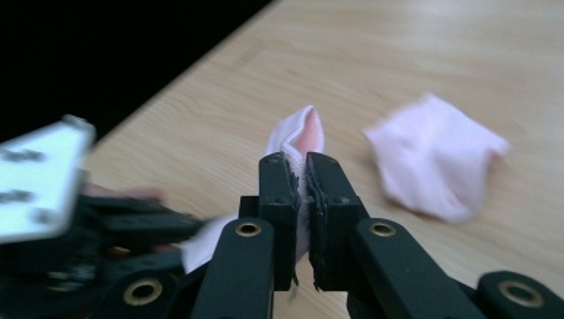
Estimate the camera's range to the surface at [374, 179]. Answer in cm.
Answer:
roughly 27.3 cm
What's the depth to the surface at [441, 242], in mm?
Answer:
roughly 224 mm
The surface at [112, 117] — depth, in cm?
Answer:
roughly 57.7 cm
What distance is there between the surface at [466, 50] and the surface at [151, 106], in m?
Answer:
roughly 0.407 m
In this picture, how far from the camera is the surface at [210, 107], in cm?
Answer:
roughly 41.2 cm
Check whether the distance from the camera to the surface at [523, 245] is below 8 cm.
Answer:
no
